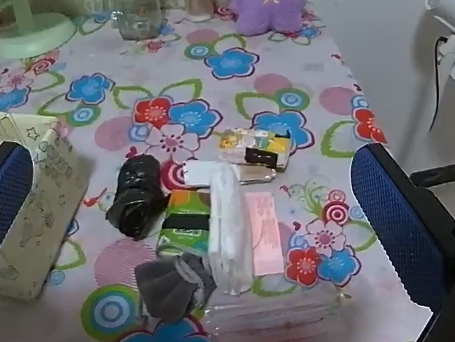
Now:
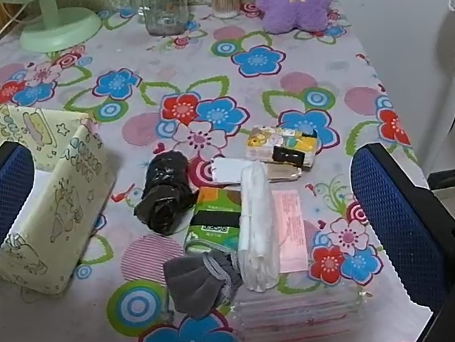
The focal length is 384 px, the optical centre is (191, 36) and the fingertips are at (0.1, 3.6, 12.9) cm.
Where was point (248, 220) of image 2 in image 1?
[217, 222]
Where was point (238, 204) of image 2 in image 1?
[208, 206]
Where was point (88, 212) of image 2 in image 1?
[60, 216]
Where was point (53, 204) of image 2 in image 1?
[24, 208]
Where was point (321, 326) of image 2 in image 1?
[298, 329]
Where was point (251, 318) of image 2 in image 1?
[226, 322]
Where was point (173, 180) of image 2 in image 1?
[143, 183]
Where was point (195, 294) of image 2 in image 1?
[167, 298]
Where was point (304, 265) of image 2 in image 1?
[279, 267]
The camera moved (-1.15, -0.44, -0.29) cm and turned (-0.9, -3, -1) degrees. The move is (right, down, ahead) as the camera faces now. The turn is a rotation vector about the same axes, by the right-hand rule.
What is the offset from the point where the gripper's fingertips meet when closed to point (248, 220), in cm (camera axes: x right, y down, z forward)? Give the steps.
In image 1: (217, 222)
Lens distortion: too large to triangulate
Depth by eye ≈ 25.4 cm
Right of the camera ≈ 4.1 cm
Down from the camera ≈ 13.3 cm
From the fingertips = (right, down, depth) - fingertips = (4.1, 13.3, 25.4) - (0.1, 3.6, 12.9) = (4.0, 9.7, 12.5) cm
Is that point where the fingertips would close? no
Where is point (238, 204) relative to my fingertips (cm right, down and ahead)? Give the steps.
In image 1: (208, 206)
Lens distortion: too large to triangulate
Depth by eye ≈ 33.0 cm
Right of the camera ≈ 4.3 cm
Down from the camera ≈ 15.5 cm
From the fingertips = (right, down, depth) - fingertips = (4.3, 15.5, 33.0) - (0.1, 3.6, 12.9) = (4.2, 11.9, 20.1) cm
Is that point where the fingertips would close? no
